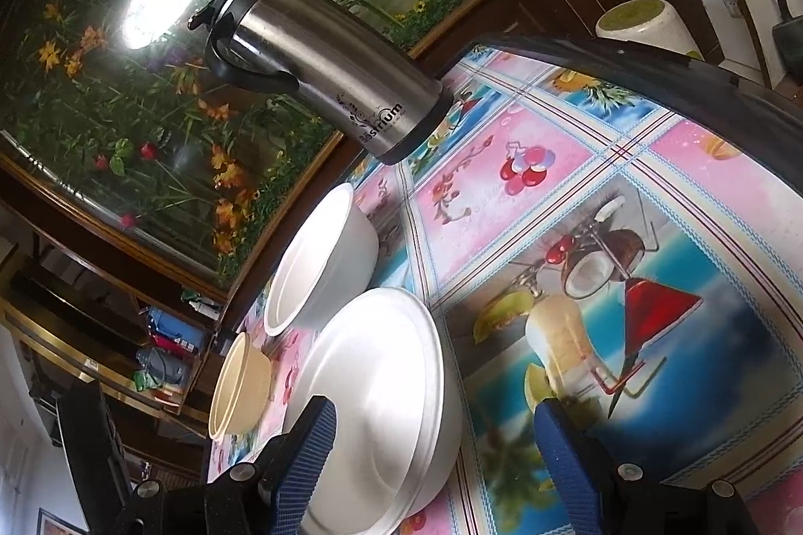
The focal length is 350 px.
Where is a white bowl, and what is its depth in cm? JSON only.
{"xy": [328, 263], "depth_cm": 23.7}
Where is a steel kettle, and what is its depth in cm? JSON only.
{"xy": [278, 35], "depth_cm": 25.1}
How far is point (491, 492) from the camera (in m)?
0.128
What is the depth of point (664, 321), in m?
0.106
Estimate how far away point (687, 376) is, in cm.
9.2
